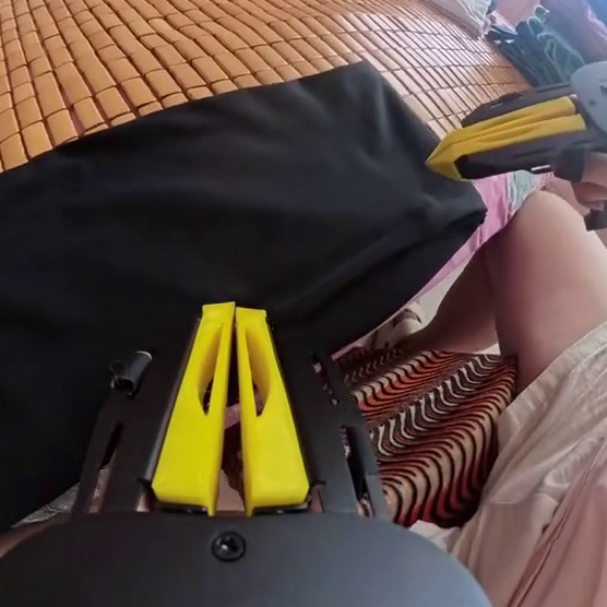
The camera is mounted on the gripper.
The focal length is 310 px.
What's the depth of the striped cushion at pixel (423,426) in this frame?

10.4 inches

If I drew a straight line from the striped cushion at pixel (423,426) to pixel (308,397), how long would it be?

9.0 inches

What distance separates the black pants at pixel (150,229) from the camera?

6.7 inches

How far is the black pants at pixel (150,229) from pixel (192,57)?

7.7 inches

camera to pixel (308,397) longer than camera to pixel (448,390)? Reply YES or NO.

NO

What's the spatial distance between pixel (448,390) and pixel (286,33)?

16.6 inches

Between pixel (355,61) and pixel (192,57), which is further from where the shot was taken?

pixel (355,61)

